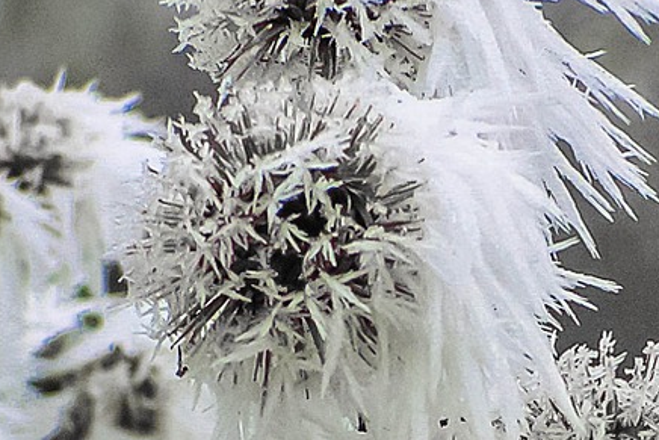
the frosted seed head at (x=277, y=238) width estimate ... 2.2 cm.
